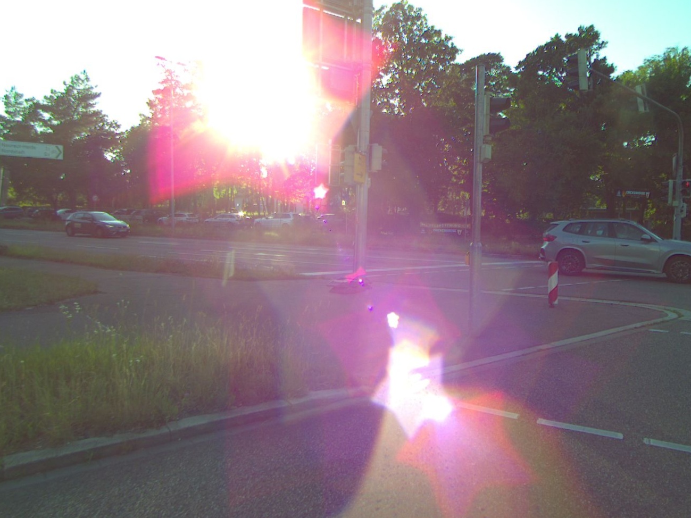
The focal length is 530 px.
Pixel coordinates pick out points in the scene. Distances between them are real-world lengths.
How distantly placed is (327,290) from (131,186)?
236 ft

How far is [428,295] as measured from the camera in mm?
10535

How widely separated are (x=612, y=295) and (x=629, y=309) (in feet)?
5.67

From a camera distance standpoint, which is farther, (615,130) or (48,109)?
(48,109)

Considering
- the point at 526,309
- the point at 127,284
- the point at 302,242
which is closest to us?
the point at 526,309

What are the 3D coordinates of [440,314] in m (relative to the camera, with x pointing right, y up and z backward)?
(1.50, -0.84, -8.51)

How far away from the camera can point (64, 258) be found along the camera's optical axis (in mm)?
16051

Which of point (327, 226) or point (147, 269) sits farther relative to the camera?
point (327, 226)

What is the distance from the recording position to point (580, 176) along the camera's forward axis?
134ft

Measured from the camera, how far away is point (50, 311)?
24.1 feet

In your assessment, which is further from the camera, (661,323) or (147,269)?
(147,269)

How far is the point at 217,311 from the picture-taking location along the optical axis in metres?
7.87

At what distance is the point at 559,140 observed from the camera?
3856 centimetres

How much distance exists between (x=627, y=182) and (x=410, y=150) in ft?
62.2

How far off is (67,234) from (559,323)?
29694 millimetres

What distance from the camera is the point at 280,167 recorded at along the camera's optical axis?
61592 millimetres

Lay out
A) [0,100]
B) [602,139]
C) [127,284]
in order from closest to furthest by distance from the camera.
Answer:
[127,284]
[602,139]
[0,100]

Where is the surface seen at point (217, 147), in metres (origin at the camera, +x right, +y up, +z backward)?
(-15.20, 12.71, -61.72)

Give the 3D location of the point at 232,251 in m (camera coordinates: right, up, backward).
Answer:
(-4.55, 0.28, -21.12)

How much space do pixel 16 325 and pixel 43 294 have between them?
2.22 meters

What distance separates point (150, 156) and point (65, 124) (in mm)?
18619

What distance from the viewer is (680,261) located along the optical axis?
46.5 ft

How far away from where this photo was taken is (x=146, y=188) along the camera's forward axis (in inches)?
2895
